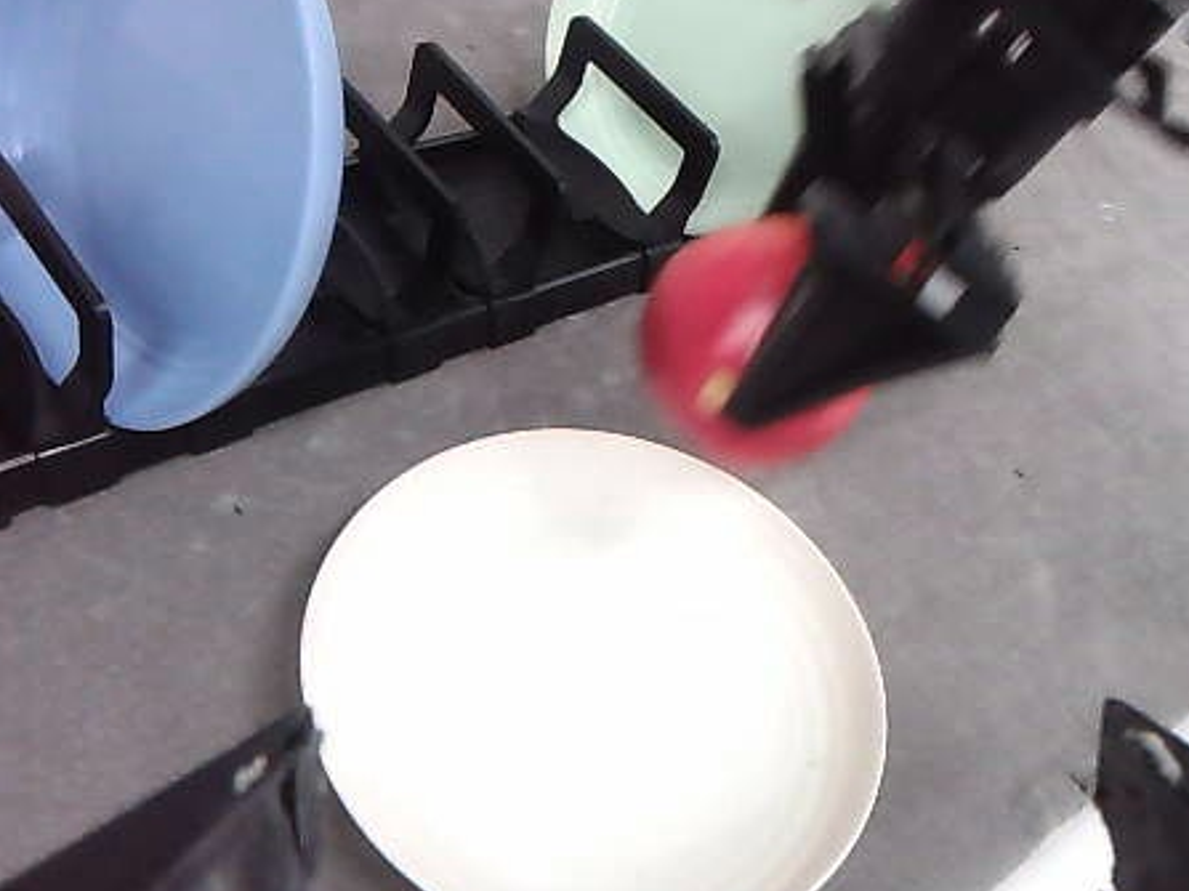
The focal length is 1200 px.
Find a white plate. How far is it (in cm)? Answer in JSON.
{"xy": [591, 690], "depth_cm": 42.9}
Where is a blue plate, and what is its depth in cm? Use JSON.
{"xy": [150, 51], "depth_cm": 43.1}
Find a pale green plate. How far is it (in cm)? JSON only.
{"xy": [722, 38], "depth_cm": 60.8}
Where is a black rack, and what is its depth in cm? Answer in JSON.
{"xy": [19, 437], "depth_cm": 40.4}
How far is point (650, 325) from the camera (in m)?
0.365
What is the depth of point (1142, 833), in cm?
11.4
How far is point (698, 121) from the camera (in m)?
0.553
